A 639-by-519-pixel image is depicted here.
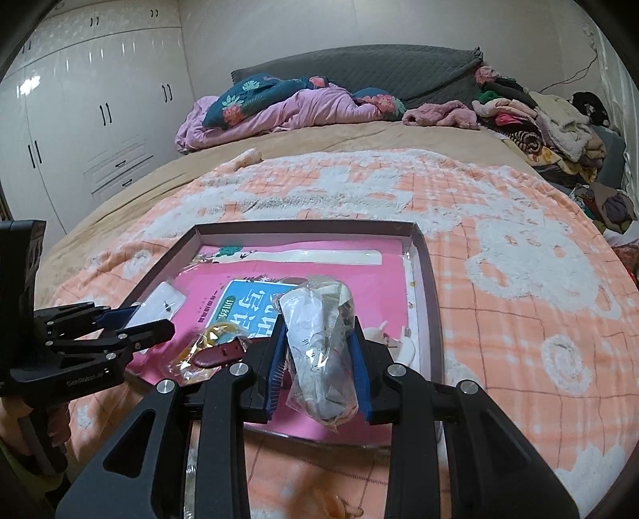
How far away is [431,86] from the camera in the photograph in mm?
1301

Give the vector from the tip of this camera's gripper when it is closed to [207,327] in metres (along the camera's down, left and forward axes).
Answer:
(0.023, 0.101, 0.074)

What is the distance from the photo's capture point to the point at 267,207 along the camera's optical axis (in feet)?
1.367

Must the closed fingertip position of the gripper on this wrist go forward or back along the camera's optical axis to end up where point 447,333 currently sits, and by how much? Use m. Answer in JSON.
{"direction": "forward", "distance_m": 0.053}

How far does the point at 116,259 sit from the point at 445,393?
0.516m

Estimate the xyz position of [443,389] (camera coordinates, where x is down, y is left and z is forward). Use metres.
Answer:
(0.043, -0.043, 0.067)

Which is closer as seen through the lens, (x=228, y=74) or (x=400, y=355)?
(x=400, y=355)

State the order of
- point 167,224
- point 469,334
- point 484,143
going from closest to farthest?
point 469,334, point 167,224, point 484,143

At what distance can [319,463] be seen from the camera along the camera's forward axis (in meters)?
0.121

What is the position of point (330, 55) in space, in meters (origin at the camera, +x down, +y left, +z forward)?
(-1.653, -0.104, 1.433)

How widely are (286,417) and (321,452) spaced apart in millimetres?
36

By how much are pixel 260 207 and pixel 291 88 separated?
4.221 ft

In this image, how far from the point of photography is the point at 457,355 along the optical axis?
0.533 feet

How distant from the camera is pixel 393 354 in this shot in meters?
0.142

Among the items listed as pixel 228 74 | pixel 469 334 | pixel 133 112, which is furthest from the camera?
pixel 228 74

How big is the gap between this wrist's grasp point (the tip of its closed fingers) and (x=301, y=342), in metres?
0.030

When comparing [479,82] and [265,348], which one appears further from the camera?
[479,82]

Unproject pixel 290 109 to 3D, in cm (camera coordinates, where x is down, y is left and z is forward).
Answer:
(-88.5, 15.6, 122.0)

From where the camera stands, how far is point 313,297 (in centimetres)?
11.3

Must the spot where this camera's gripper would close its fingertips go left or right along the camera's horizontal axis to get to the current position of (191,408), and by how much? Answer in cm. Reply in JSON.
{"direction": "left", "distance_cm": 4.2}

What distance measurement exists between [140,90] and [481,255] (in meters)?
2.842

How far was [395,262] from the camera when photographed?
0.870ft

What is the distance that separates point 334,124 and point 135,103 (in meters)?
2.018

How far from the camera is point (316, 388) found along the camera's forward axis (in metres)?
0.089

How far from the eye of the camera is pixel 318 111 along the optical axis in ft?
3.895

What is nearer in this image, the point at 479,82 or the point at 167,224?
the point at 167,224

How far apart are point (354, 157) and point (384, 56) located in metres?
1.526
